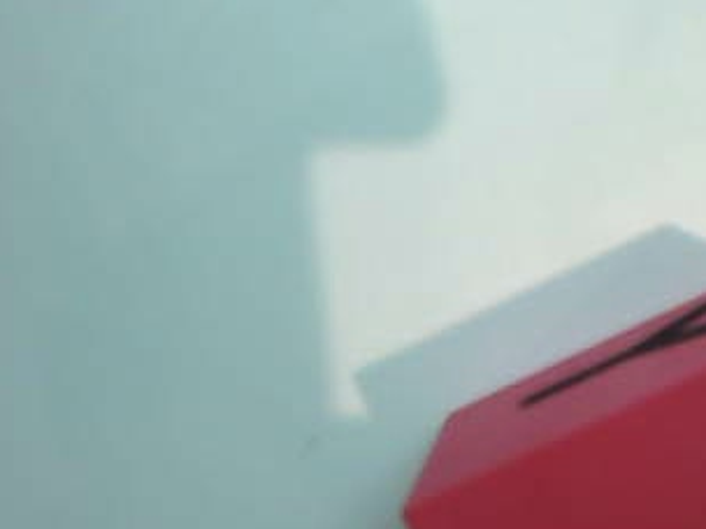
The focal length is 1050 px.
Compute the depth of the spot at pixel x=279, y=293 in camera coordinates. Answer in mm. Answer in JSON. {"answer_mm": 157}
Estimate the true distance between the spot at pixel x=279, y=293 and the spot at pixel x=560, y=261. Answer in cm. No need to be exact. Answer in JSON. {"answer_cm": 4}
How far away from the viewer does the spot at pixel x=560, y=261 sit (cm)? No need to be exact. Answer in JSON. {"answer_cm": 15}
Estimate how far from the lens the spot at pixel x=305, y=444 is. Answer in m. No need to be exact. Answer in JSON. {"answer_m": 0.16}
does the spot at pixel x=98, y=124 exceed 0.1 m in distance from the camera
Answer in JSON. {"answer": true}
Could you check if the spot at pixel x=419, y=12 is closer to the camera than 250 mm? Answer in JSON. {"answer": true}
